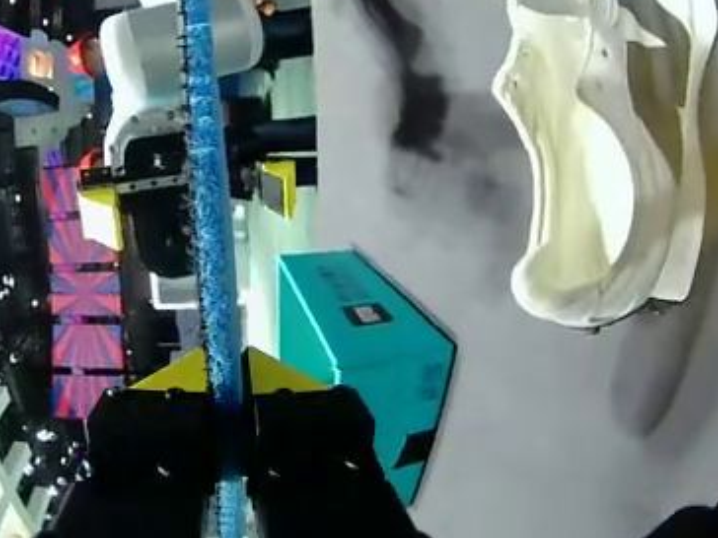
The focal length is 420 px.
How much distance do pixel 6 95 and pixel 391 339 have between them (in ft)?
19.992

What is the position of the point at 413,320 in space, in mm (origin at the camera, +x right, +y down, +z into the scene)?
(70, 65, 525)

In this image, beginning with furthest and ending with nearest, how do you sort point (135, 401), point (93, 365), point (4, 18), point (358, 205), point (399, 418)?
point (93, 365)
point (4, 18)
point (358, 205)
point (399, 418)
point (135, 401)

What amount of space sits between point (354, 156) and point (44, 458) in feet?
25.703

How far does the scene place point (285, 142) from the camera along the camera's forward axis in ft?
6.848

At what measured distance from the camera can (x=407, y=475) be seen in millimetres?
524

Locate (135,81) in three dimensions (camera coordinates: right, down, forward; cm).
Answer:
(-20.0, -17.0, 31.3)

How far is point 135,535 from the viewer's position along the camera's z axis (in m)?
0.054

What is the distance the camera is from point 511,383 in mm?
377

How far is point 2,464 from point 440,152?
732.0cm

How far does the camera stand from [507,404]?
1.252ft

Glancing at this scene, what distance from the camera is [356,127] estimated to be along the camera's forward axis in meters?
0.690

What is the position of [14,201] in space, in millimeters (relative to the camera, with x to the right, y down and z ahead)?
(-5312, -872, 4845)

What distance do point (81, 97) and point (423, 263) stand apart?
6.881m

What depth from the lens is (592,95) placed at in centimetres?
14.8

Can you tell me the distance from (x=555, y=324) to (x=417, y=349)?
0.175 meters

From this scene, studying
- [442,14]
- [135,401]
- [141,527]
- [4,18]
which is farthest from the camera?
[4,18]

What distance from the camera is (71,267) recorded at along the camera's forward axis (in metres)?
5.707

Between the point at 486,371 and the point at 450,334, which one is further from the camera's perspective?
the point at 450,334

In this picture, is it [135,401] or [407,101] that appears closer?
[135,401]

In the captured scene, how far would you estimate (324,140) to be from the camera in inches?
34.33

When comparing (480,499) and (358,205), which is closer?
(480,499)

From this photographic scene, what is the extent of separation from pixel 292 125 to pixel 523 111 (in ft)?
6.837
